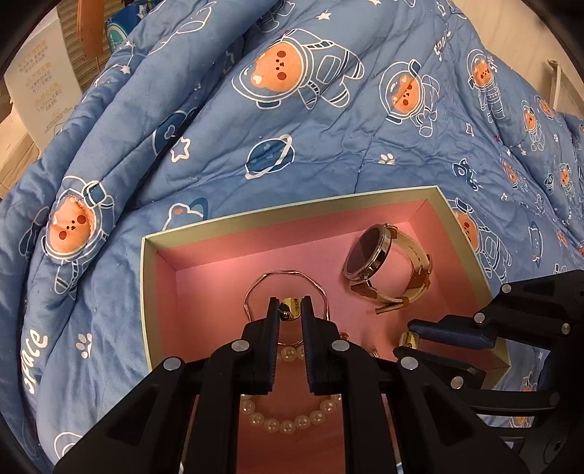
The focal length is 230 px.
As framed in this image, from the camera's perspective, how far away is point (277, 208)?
0.115 m

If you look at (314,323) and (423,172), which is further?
(423,172)

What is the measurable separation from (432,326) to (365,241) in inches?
2.79

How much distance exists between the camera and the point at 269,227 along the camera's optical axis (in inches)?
5.08

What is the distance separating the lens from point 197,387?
0.063 m

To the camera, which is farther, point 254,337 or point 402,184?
point 402,184

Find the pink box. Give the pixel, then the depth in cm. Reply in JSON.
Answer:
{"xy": [292, 215], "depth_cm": 12.4}

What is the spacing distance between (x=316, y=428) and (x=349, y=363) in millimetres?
80

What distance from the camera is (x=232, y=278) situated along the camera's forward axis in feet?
0.470

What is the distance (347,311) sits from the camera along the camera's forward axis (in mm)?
140

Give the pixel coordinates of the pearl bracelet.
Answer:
[288,423]

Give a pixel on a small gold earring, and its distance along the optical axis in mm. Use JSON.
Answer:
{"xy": [290, 309], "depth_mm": 120}

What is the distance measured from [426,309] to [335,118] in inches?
7.26

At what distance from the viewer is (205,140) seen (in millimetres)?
154

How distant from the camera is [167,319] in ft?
0.349

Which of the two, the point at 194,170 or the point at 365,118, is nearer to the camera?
the point at 194,170

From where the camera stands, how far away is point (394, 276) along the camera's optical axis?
0.153 m

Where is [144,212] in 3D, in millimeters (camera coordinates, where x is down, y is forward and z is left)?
(-27, 152, 120)

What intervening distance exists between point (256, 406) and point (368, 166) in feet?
0.723

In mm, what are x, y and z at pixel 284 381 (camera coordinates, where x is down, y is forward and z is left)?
(82, 117, 4)
